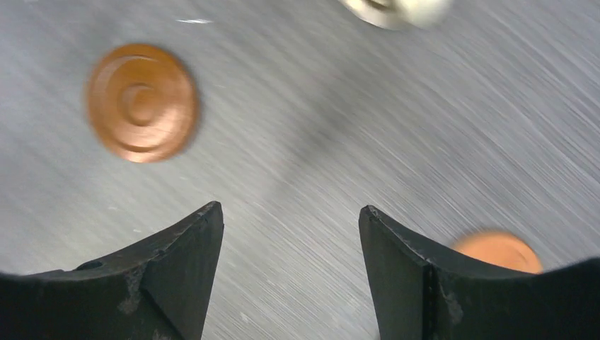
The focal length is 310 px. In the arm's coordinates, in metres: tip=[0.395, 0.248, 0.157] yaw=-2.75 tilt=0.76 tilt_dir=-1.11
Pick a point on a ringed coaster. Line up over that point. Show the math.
Ringed coaster: pixel (142, 98)
Going straight down, the gripper lands at: (303, 175)
Error right in the picture: about -0.151 m
Error up in the picture: about 0.073 m
Picture right, in the arm's axes = (cos(yaw), sin(yaw)) = (cos(-2.75), sin(-2.75)) = (-0.924, -0.382)
Picture up, in the arm's axes = (-sin(yaw), cos(yaw)) = (0.382, -0.924)
Move = error right * picture right + error up * picture up = -0.151 * (-0.924, -0.382) + 0.073 * (0.382, -0.924) = (0.167, -0.010) m
Target = tip + move = (0.395, 0.248) + (0.167, -0.010) = (0.562, 0.238) m
Distance to move = sqrt(0.167^2 + (-0.010)^2) = 0.167 m
Lined up before moving (within 0.02 m)? 0.167 >= 0.02, so no
